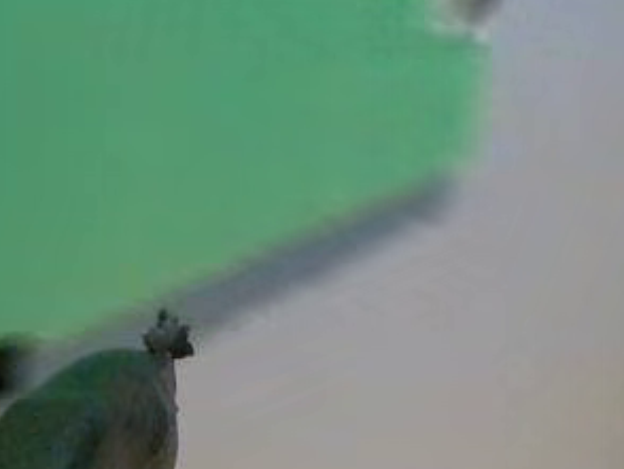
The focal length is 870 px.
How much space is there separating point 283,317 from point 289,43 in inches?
3.73

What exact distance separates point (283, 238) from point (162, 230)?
5.0cm

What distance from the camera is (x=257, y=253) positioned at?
0.862 ft

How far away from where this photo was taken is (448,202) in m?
0.336

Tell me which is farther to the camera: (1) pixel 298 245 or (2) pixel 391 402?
(2) pixel 391 402

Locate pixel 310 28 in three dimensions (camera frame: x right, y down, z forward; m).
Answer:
(0.000, -0.056, 0.240)

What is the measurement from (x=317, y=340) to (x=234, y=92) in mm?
113

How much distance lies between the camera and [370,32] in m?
0.258

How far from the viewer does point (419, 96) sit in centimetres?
28.9

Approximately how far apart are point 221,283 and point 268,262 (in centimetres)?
1.9

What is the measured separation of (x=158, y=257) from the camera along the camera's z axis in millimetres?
233

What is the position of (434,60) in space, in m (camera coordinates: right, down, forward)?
(0.040, -0.056, 0.286)

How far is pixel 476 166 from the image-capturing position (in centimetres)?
33.9

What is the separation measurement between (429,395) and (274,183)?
0.611ft

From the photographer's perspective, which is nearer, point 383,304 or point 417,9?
point 417,9

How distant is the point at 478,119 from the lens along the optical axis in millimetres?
323

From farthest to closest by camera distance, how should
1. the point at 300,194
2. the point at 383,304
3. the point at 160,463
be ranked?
1. the point at 383,304
2. the point at 300,194
3. the point at 160,463

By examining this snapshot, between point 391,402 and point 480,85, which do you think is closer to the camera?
point 480,85

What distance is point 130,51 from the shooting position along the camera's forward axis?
202mm

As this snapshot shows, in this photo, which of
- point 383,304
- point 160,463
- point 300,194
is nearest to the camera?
point 160,463

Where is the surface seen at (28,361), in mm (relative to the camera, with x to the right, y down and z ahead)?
(-69, 32, 215)

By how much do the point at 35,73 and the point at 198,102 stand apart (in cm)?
4.5

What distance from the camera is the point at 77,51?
7.60 inches
